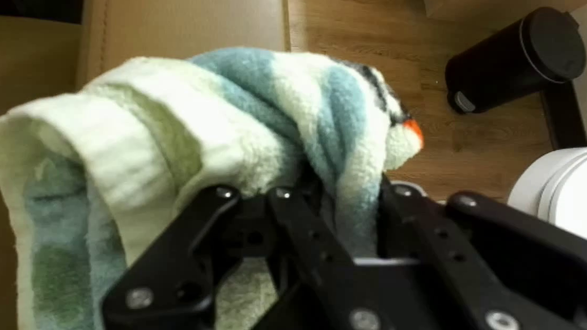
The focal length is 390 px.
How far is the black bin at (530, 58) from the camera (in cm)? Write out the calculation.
Actual size ≈ 19.2 cm
Opposite edges: (501, 30), (525, 95)
Size in pixels = sqrt((525 - 501)^2 + (95 - 30)^2) = 69 px
Depth = focal length * actual size / size in pixels = 390 * 19.2 / 69 = 108.5 cm
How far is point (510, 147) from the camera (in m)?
1.25
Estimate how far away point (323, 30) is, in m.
1.09
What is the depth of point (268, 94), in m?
0.15
